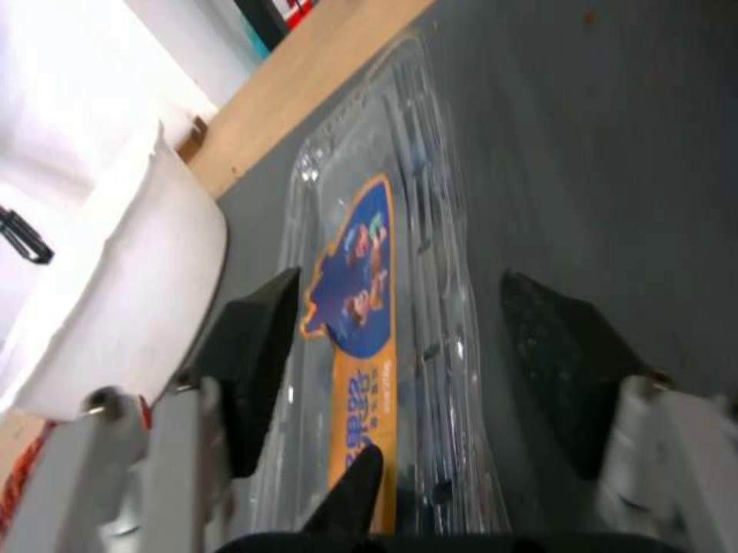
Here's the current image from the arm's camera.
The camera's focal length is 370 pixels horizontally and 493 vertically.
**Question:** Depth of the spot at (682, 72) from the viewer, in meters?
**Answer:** 0.146

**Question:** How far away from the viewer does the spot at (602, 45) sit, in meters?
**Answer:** 0.175

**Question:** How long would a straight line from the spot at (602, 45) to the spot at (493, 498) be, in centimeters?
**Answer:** 16.4

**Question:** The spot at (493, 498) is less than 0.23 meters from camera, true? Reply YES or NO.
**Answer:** YES

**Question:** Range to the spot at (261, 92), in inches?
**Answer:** 19.7

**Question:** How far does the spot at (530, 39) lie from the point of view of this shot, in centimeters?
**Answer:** 21.0

